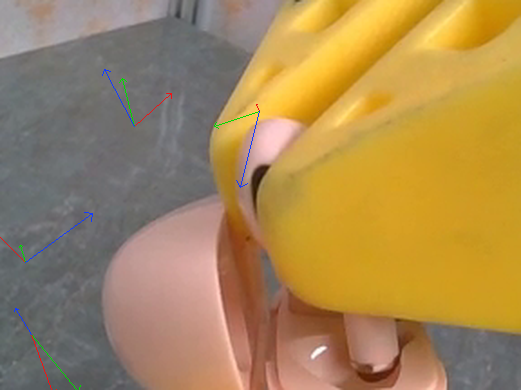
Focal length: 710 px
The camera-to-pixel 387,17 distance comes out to 8.8 centimetres.
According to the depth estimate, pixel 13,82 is 67.2 centimetres from the camera.
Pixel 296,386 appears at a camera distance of 7.4 centimetres.
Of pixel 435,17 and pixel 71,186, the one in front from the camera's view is pixel 435,17.
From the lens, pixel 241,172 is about 7.7 centimetres away.
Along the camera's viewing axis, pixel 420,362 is 7.8 centimetres out.
